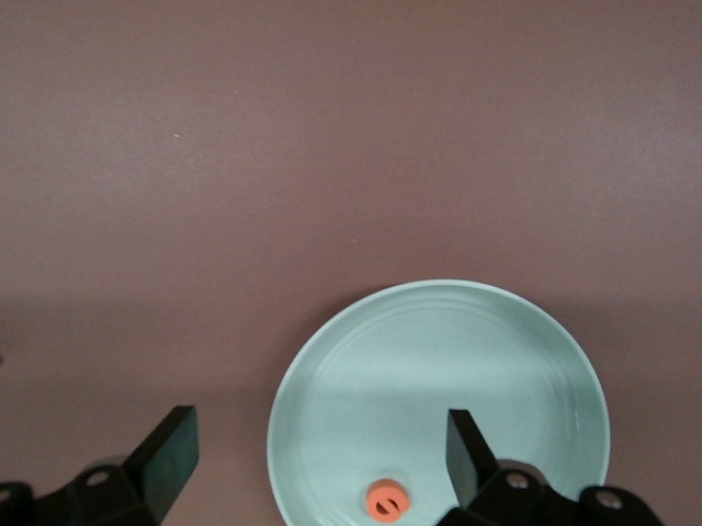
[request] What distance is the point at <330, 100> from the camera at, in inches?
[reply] I'd say 9.9 in.
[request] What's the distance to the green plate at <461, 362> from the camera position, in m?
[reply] About 0.261 m from the camera.
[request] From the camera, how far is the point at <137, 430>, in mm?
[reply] The camera is 265 mm from the point at <137, 430>.
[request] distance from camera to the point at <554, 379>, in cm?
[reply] Approximately 25.6 cm.
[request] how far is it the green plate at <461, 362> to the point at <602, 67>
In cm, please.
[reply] My estimate is 19.7 cm.
